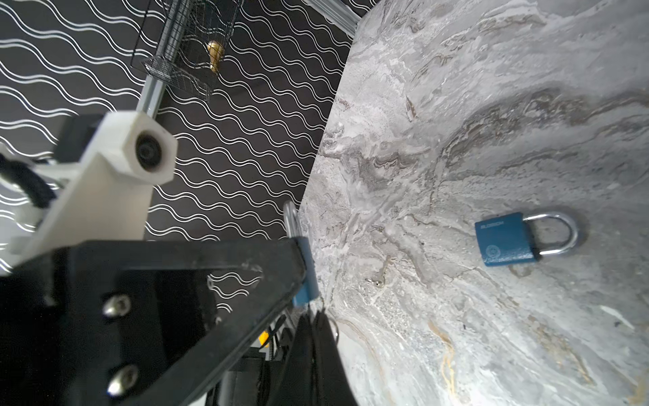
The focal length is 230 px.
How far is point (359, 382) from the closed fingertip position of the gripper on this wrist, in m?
0.26

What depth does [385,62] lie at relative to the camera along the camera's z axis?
438mm

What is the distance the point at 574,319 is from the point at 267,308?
20.9cm

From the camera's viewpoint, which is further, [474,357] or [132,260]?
[474,357]

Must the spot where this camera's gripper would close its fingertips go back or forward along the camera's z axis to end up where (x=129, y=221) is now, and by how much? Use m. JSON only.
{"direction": "forward", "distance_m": 0.030}

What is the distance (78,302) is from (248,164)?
1.798 feet

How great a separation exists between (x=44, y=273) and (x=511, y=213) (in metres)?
0.28

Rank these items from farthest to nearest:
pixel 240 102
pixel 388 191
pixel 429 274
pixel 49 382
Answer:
pixel 240 102
pixel 388 191
pixel 429 274
pixel 49 382

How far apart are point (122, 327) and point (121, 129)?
0.293 feet

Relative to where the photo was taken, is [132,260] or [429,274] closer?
[132,260]

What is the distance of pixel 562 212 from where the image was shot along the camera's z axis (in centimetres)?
17.2

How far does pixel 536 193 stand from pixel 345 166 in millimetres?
302

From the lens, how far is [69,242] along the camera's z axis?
9.8 cm

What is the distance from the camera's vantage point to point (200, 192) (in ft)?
1.83

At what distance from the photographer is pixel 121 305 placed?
77mm

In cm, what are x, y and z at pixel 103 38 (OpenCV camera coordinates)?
(-41.6, -29.5, 44.9)

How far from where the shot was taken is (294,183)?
660mm

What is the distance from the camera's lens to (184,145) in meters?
0.53

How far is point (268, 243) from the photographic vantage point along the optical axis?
0.09 m

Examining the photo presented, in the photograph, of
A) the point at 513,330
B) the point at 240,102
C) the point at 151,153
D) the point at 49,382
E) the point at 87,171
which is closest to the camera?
the point at 49,382

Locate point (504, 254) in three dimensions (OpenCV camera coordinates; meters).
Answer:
(0.156, 0.044, 0.185)

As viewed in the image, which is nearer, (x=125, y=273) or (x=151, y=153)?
(x=125, y=273)

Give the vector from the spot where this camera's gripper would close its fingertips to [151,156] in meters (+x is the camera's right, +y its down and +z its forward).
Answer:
(-0.090, -0.072, 0.034)

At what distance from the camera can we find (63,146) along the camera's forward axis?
11.3cm

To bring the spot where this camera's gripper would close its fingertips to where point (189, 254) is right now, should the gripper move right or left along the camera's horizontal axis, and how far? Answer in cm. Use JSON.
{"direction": "left", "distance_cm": 4.5}

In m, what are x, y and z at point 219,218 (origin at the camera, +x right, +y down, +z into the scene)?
(-0.240, 0.051, 0.585)

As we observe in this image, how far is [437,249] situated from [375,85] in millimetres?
328
